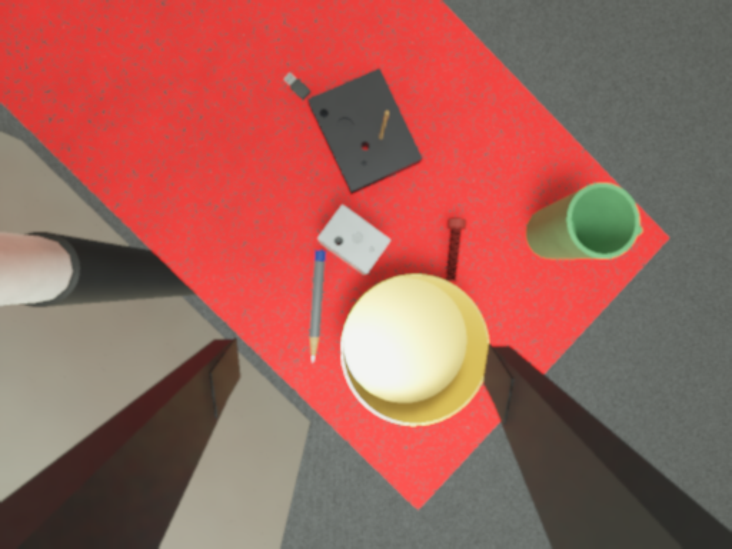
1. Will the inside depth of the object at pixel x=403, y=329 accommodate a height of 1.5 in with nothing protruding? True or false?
true
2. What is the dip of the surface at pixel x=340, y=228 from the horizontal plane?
around 1 deg
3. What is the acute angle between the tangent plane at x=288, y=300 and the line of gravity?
around 90 deg
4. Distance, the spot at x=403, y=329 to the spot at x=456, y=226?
around 5.8 in
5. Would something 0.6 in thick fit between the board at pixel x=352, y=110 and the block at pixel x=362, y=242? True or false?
true
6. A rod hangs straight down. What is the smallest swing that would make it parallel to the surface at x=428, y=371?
around 90 deg
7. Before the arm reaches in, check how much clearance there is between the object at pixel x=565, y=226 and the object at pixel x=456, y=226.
around 3.3 in
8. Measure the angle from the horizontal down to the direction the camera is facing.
around 86 deg
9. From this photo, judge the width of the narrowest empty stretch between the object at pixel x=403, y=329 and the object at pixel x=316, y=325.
around 1.1 in
